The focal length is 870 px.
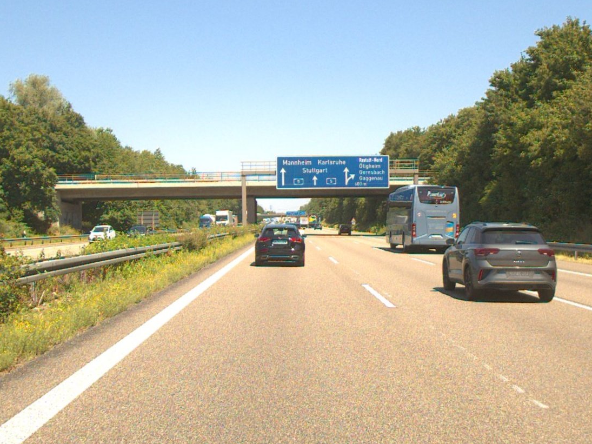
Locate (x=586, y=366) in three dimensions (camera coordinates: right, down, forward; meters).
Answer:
(3.20, 1.52, 9.57)

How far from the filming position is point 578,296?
1890cm

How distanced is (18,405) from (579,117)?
45112 millimetres

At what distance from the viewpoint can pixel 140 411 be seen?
7.14 meters

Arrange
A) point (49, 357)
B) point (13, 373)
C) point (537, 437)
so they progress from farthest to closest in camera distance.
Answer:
point (49, 357) → point (13, 373) → point (537, 437)

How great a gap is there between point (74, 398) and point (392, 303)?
10066 millimetres

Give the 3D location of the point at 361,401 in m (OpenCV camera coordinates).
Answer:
(0.58, 1.49, 7.64)

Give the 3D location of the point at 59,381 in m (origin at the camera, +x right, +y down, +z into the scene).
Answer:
(-2.28, 1.47, 8.47)

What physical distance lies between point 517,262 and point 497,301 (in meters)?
0.91

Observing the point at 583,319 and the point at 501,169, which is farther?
the point at 501,169

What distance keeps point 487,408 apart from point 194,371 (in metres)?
3.14

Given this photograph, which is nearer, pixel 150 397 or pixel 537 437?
pixel 537 437

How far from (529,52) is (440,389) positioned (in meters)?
63.9

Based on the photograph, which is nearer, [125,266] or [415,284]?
[415,284]

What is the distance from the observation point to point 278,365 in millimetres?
9417

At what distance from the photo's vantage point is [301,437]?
6.31m

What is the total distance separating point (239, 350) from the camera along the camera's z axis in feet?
34.7

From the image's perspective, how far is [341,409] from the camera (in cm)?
731

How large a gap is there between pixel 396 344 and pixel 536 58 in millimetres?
60649

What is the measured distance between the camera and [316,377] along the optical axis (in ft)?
28.9

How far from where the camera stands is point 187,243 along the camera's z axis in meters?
36.9

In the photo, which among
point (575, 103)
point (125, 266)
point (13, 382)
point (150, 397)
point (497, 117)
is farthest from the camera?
point (497, 117)

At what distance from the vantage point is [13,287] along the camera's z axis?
1374 cm
